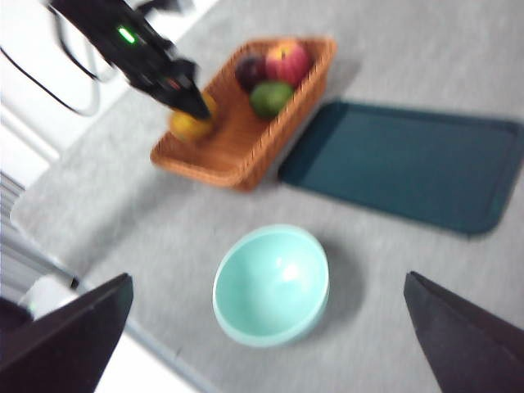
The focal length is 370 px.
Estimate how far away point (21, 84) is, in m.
1.226
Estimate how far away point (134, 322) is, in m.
0.457
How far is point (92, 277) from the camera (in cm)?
52.9
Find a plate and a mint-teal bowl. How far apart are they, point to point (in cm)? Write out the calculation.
Plate: pixel (402, 164), depth ≈ 44.3 cm
Mint-teal bowl: pixel (272, 285), depth ≈ 40.4 cm
Offset in the image plane ≈ 20.7 cm
Depth offset = 44.3 − 40.4 = 3.9 cm
Total distance = √(offset in the image plane² + depth offset²) = √(20.7² + 3.9²) = 21.1 cm
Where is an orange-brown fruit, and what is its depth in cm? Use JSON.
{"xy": [193, 125], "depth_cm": 56.0}
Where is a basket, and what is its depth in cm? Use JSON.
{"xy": [246, 124], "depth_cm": 59.4}
